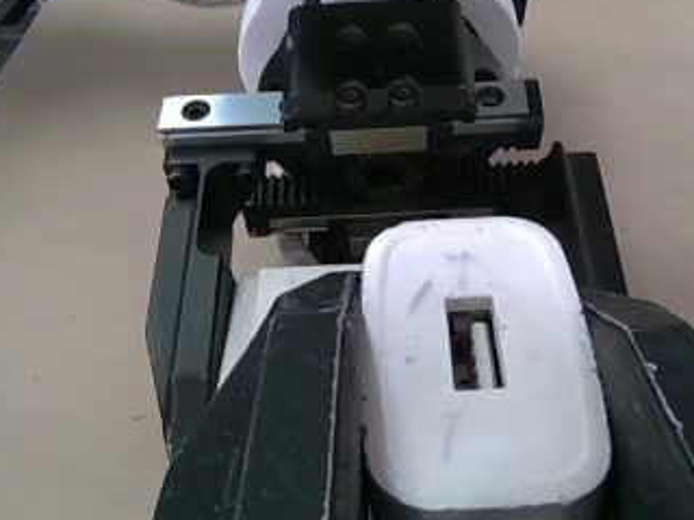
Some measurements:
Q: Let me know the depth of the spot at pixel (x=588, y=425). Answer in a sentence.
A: The camera is separated from the spot at pixel (x=588, y=425) by 0.076 metres.
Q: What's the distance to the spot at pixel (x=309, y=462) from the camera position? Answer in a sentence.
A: Judging by eye, the spot at pixel (x=309, y=462) is 0.064 metres from the camera.
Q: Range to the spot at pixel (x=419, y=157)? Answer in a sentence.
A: The spot at pixel (x=419, y=157) sits 0.164 metres from the camera.
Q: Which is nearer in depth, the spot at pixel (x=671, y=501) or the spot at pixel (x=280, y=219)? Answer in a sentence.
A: Comparing the spot at pixel (x=671, y=501) with the spot at pixel (x=280, y=219), the nearer to the camera is the spot at pixel (x=671, y=501).
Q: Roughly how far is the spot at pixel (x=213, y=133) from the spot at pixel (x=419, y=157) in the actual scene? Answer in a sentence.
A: A string stretched from the spot at pixel (x=213, y=133) to the spot at pixel (x=419, y=157) would measure 0.039 metres.
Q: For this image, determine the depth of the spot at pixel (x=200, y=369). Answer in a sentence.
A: The range from the camera to the spot at pixel (x=200, y=369) is 0.138 metres.
